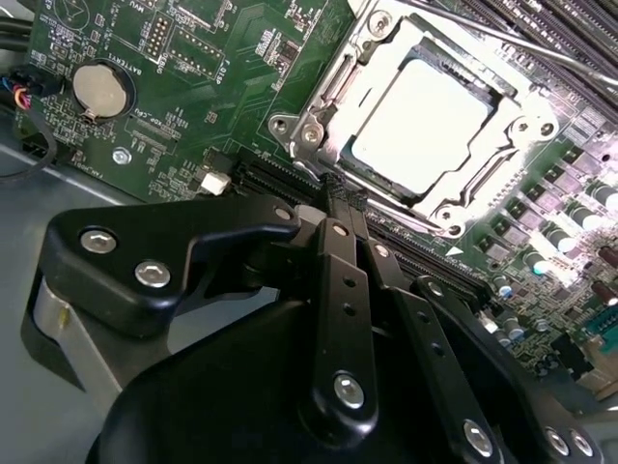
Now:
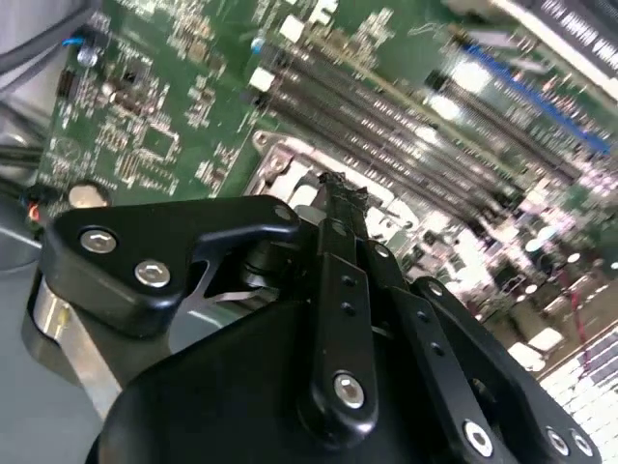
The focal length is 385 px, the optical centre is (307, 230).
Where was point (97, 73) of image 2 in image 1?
out of view
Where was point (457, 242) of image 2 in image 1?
[606, 157]
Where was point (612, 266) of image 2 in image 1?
out of view
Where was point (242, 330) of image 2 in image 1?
on the gripper
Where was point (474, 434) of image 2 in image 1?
on the gripper
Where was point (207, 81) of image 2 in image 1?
out of view
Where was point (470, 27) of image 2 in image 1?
out of view
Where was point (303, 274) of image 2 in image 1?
on the gripper
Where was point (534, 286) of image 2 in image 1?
out of view
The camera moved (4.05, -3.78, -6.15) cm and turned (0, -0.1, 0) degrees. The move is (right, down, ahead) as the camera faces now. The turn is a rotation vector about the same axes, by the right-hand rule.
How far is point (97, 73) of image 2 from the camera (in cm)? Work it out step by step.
In image 1: out of view, so can't triangulate
Depth ≈ 18.0 cm
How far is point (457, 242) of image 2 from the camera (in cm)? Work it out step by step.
In image 1: (606, 157)
Lens distortion: small
Corrected for the turn = (606, 157) rotated by (0, 0.1, 0) degrees = (607, 157)
Disparity in x = 607 − 457 = 150 px
Pixels from centre = 607 − 307 = 300 px
Depth = (focal length × move right − pixels from centre × move ahead) / disparity = (385 × 4.05 − 300 × (-6.15)) / 150 = (1559.25 − (-1845)) / 150 = 3404.25 / 150 = 22.7 cm
